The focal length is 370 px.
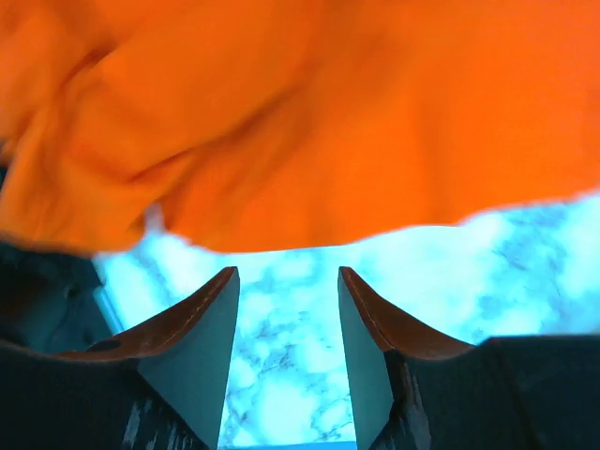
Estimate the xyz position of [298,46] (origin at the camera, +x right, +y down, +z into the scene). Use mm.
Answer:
(-2, -100, 202)

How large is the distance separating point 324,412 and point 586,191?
0.995 ft

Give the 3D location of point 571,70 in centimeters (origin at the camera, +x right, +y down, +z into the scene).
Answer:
(15.6, -9.1, 21.1)

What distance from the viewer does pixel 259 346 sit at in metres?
0.33

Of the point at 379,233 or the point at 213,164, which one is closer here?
the point at 213,164

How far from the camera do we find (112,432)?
5.7 centimetres

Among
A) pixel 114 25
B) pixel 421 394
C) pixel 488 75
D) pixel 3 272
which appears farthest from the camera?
pixel 3 272

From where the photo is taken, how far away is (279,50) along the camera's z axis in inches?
7.93

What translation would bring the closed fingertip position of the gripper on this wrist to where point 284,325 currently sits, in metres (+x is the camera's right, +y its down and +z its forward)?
(-0.009, 0.065, 0.165)

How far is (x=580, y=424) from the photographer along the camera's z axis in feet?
0.10

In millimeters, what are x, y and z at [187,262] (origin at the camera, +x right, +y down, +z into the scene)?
(-88, 28, 281)

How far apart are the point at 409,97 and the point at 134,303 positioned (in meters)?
0.26

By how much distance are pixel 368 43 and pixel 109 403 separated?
0.21 meters

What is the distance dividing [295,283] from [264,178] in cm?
9.2

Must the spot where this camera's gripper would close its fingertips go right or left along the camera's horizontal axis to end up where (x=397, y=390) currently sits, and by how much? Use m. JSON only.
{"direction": "right", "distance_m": 0.021}

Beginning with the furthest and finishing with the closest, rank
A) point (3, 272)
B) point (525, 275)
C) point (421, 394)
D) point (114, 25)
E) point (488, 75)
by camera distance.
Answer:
1. point (525, 275)
2. point (3, 272)
3. point (488, 75)
4. point (114, 25)
5. point (421, 394)

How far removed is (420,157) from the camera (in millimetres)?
239

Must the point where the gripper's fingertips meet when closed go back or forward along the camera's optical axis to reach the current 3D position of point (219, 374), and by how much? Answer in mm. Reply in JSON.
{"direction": "back", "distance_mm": 35}

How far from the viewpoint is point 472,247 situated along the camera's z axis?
274 millimetres

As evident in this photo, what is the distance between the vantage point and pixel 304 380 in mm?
350

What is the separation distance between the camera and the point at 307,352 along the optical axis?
0.33 meters

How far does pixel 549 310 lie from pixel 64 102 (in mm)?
377

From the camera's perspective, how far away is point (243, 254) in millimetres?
277

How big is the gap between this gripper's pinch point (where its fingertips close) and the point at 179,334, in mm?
70

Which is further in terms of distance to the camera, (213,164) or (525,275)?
(525,275)

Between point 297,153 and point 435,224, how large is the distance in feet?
0.37

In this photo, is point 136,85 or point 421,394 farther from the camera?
point 136,85
